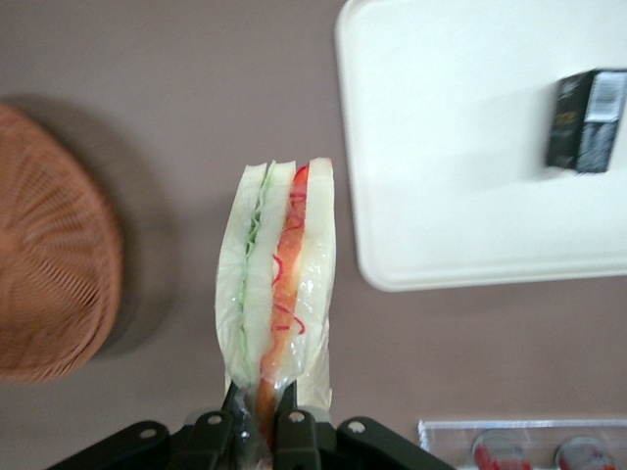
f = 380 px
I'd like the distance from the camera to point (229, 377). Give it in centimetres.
14.1 cm
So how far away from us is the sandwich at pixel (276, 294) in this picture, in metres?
0.145 m
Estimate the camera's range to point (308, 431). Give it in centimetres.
9.8 cm
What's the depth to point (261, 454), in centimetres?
12.5 cm
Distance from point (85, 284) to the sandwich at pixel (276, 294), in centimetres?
35.2 cm
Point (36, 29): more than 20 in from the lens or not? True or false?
False
